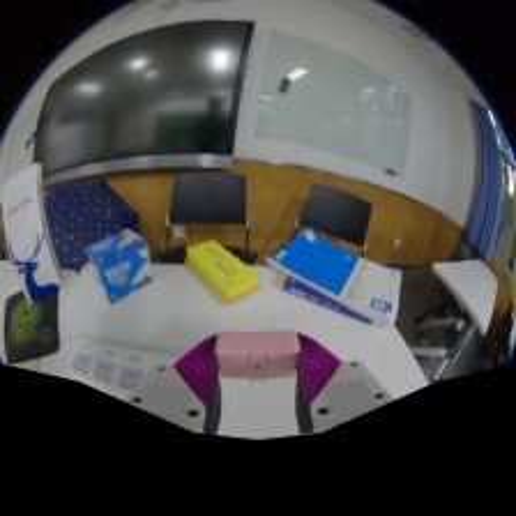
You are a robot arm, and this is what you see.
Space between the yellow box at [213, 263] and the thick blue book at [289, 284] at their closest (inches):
2.1
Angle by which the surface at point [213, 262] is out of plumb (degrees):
88
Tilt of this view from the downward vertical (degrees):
58
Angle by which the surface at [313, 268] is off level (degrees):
3
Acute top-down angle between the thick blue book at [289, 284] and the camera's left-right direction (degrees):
29
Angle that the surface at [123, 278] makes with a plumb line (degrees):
1
